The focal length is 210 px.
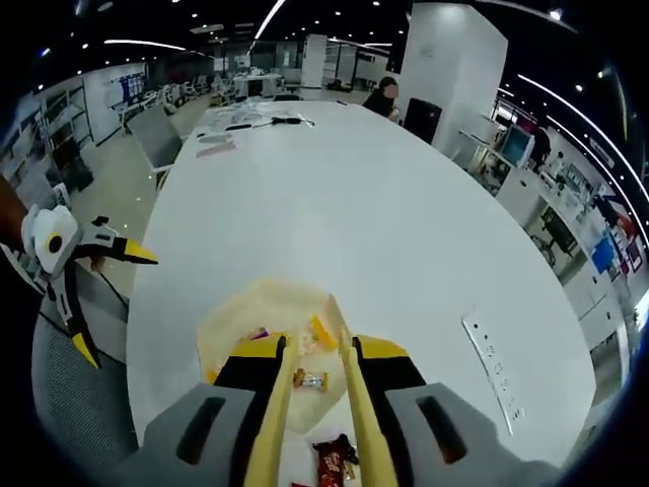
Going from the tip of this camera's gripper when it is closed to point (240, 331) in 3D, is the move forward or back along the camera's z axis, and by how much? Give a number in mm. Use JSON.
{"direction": "forward", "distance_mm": 140}

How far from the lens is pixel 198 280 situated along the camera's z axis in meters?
0.317

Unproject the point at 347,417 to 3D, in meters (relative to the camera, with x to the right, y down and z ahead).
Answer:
(0.033, 0.221, 0.206)

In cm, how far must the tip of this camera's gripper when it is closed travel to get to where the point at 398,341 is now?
21.0

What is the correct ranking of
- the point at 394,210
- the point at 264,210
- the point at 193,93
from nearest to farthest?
the point at 264,210 → the point at 394,210 → the point at 193,93

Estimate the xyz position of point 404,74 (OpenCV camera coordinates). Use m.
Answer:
(1.185, -2.434, 2.178)

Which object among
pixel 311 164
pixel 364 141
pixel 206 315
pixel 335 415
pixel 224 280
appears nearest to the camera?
pixel 335 415

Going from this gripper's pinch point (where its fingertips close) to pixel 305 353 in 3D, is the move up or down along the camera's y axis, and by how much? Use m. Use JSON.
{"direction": "down", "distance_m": 0.087}

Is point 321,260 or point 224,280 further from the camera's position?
point 321,260

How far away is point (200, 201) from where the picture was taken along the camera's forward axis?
0.452 meters

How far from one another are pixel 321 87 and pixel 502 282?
21.462 ft

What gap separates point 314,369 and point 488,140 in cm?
265.5

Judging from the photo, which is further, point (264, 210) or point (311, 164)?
point (311, 164)

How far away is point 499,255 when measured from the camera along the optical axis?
0.440 meters

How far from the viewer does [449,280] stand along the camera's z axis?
0.371 meters

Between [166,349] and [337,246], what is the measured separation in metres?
0.348

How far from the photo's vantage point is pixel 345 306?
1.044 ft

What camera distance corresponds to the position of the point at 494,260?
42.5cm

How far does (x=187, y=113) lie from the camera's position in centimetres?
383.3

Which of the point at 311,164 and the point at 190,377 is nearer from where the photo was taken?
the point at 190,377

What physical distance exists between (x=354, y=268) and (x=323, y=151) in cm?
47.8

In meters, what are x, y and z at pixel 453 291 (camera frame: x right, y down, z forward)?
(0.258, 0.093, 0.354)

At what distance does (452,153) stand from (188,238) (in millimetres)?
3012

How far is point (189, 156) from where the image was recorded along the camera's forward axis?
61.3 centimetres

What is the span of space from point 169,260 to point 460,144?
3148 millimetres

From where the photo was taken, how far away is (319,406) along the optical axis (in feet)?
0.676

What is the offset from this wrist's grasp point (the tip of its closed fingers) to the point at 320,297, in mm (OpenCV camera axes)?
(-12, 20, 168)
